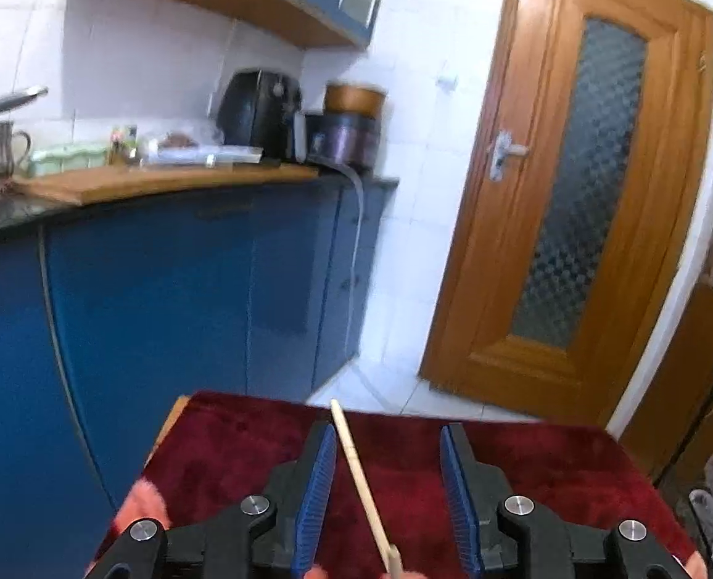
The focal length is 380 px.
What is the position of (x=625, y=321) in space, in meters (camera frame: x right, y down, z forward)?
(0.994, 0.093, 1.157)

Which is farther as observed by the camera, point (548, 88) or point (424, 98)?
point (424, 98)

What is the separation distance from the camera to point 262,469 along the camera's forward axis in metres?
0.308

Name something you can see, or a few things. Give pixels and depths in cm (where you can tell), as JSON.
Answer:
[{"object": "chopstick", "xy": [374, 521]}, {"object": "wooden door", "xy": [573, 189], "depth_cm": 112.3}]

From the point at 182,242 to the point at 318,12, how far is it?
89.2 cm

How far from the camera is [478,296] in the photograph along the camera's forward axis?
4.371 ft

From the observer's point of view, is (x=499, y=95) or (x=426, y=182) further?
(x=426, y=182)

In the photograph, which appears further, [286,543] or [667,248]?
[667,248]

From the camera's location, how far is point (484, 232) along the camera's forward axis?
4.137 feet

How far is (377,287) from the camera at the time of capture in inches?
62.32

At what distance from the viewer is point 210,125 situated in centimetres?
109.9

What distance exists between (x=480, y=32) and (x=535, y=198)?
2.224 ft

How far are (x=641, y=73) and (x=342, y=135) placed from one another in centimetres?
110.6

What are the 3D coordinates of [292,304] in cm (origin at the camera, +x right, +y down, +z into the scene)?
(-17.8, 3.9, 104.2)

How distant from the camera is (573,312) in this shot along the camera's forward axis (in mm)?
1235

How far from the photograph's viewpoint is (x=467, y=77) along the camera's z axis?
1212mm

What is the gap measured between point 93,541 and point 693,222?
1.959m

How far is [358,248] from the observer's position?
135.4cm
